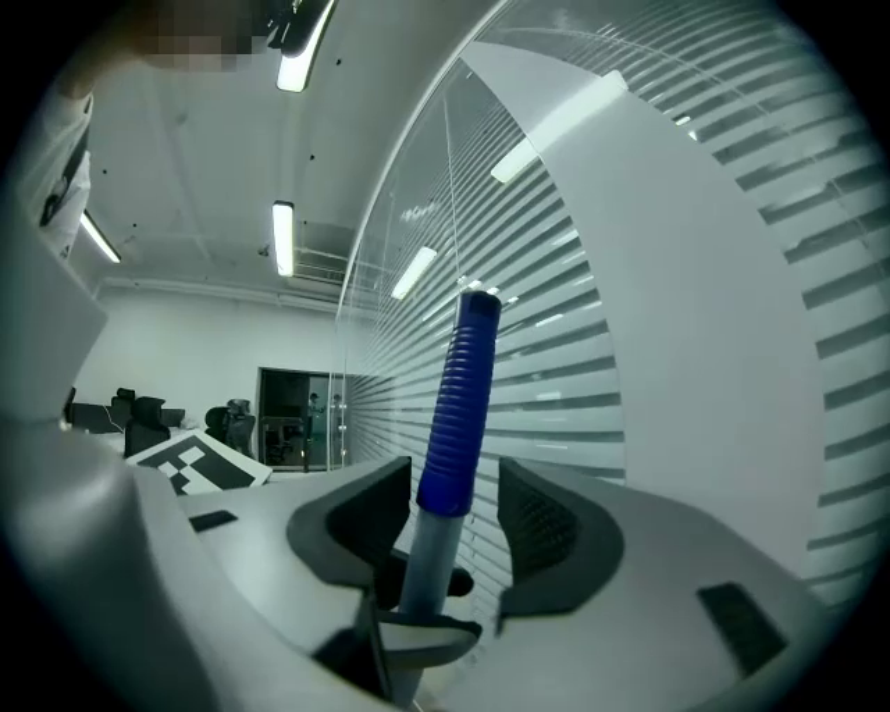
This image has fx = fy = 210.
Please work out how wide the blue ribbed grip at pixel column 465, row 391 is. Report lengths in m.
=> 0.030 m
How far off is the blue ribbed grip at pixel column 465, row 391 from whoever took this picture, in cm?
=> 12.0 cm
